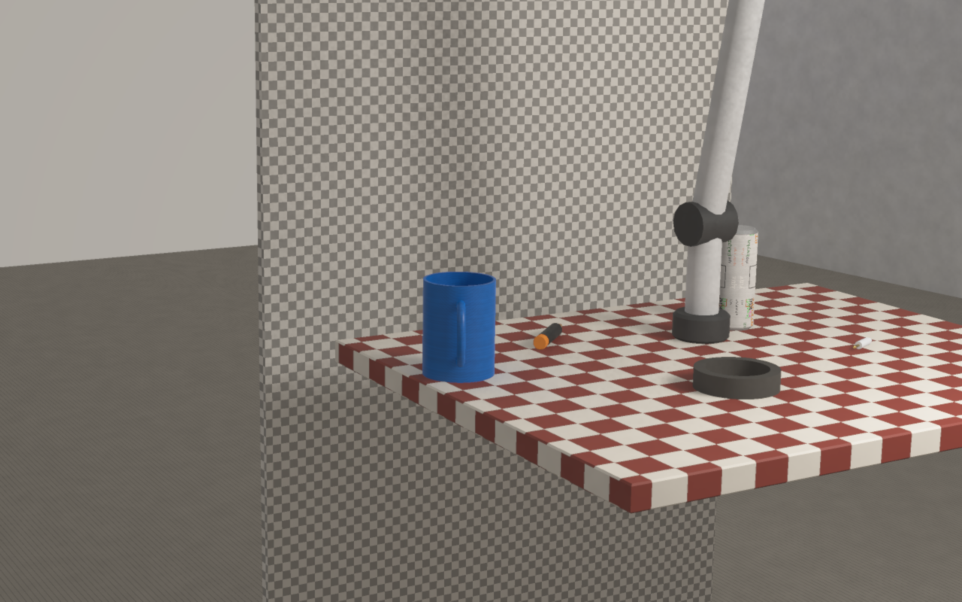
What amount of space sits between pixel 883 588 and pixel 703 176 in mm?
1444

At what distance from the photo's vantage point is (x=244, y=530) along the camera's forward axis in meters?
3.493

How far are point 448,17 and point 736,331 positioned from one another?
0.598 m

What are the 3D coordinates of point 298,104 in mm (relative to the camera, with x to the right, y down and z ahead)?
(-246, -265, 2246)

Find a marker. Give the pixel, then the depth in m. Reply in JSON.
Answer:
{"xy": [547, 335], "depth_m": 2.090}

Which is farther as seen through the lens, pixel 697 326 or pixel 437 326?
pixel 697 326

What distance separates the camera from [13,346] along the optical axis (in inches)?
195.93

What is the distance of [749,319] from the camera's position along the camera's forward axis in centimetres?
220.0

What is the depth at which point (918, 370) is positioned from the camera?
2013mm

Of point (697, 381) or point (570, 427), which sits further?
point (697, 381)

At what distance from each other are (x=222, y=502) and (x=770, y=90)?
347.8cm

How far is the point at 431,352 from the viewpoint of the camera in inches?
76.01

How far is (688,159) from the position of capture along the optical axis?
2605 mm

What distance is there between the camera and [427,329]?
1933mm

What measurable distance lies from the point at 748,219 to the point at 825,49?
0.769 m

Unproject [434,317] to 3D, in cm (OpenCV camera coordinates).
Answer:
(-5.4, 1.9, 191.9)

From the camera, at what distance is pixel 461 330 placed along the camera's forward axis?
1.875 m

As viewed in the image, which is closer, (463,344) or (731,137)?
(463,344)

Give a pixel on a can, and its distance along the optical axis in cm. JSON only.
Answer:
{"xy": [739, 278], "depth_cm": 218.0}
